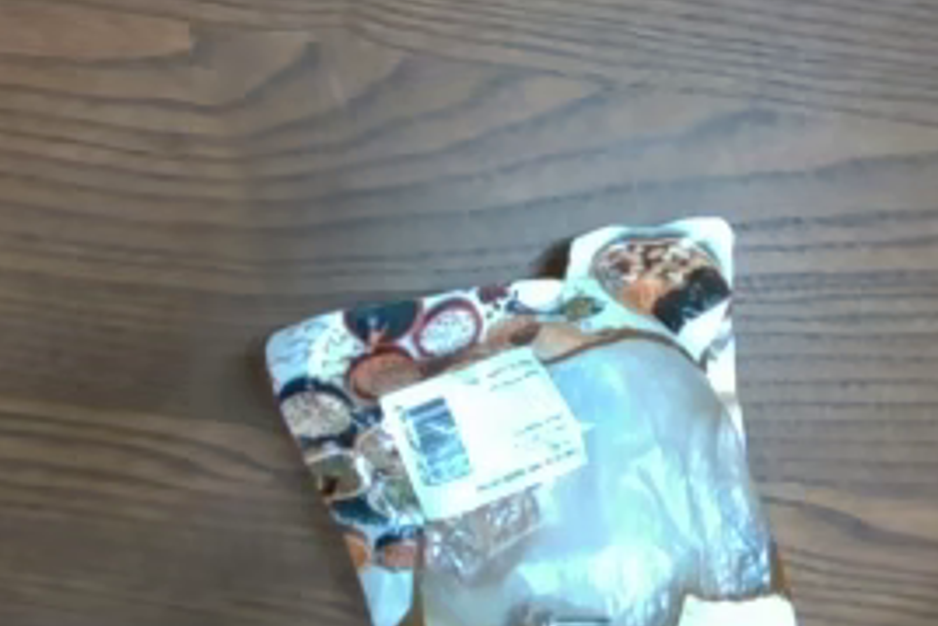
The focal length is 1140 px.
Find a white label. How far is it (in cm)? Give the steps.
Location: (488, 431)
Endpoints: (407, 460), (562, 402)
Span in pixels = sqrt((562 - 407)^2 + (460 - 402)^2) = 165 px
Real span ≈ 4.6 cm
Depth = focal length * real span / span in pixels = 1140 * 4.6 / 165 = 31.8 cm
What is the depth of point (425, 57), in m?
0.359
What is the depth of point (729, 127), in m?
0.365
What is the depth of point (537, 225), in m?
0.364
